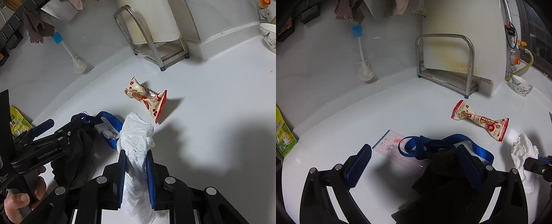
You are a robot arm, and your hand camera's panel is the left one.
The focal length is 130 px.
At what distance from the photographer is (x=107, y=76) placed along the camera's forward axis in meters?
0.426

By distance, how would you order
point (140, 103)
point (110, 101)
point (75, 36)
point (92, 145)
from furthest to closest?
point (75, 36) → point (110, 101) → point (140, 103) → point (92, 145)

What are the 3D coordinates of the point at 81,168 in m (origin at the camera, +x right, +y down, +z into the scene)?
(-0.091, 0.089, 0.187)

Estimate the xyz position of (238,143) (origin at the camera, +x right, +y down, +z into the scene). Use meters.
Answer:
(0.111, 0.031, 0.113)

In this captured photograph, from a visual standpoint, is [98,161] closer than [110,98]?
Yes

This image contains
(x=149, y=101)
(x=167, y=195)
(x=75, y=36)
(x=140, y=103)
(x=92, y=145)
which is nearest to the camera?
(x=167, y=195)

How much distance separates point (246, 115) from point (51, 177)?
0.356 metres

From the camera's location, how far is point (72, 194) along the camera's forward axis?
0.206ft

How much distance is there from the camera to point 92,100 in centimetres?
35.1

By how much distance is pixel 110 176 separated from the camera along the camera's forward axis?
80mm

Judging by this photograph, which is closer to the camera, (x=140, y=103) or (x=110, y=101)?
(x=140, y=103)

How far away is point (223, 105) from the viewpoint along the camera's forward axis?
15.5cm

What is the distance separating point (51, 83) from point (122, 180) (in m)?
0.496

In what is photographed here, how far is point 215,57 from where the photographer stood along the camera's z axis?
239 millimetres

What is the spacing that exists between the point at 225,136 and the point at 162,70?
20.2 cm

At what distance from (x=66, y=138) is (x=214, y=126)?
0.576 feet

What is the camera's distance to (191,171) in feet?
0.397

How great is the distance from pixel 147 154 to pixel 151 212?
0.186 ft

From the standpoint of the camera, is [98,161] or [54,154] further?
[98,161]

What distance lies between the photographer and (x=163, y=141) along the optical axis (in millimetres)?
164

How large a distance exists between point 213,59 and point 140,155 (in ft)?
0.838

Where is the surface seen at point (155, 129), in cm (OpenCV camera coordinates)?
(2.5, 2.4, 18.4)

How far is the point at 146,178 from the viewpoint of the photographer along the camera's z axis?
99 millimetres
